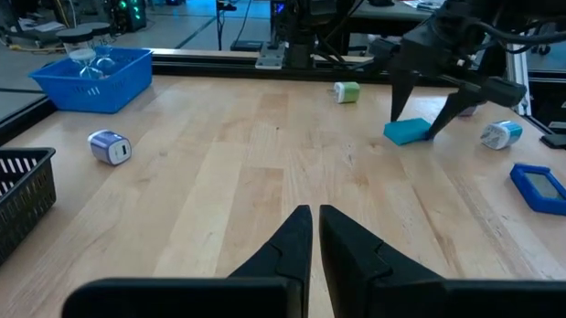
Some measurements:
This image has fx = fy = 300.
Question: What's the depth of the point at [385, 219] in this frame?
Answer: 0.28 meters

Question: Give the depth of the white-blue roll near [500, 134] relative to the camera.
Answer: 0.37 meters

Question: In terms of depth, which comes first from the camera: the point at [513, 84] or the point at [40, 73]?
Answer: The point at [513, 84]

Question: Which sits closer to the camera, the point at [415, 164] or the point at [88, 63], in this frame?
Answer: The point at [415, 164]

